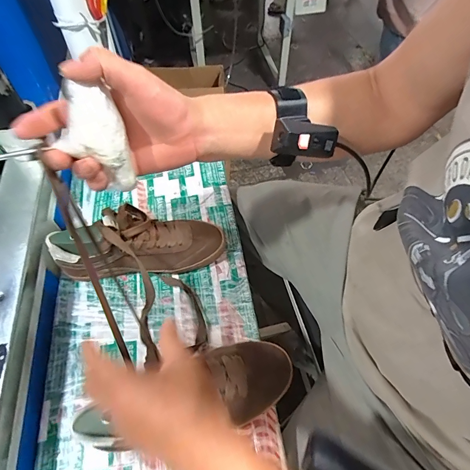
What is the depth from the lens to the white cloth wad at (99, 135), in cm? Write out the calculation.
Edge pixels: (109, 92), (109, 188)
Real size across the view ≈ 8.8 cm
Size in the image = 188 - 92 = 96 px
Focal length ≈ 330 px
Depth = focal length * real size / size in the image = 330 * 8.8 / 96 = 30.3 cm
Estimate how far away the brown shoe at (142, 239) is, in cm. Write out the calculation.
Edge pixels: (47, 247), (223, 233)
Real size across the view ≈ 28.8 cm
Size in the image = sqrt((223 - 47)^2 + (247 - 233)^2) = 177 px
Depth = focal length * real size / size in the image = 330 * 28.8 / 177 = 53.7 cm
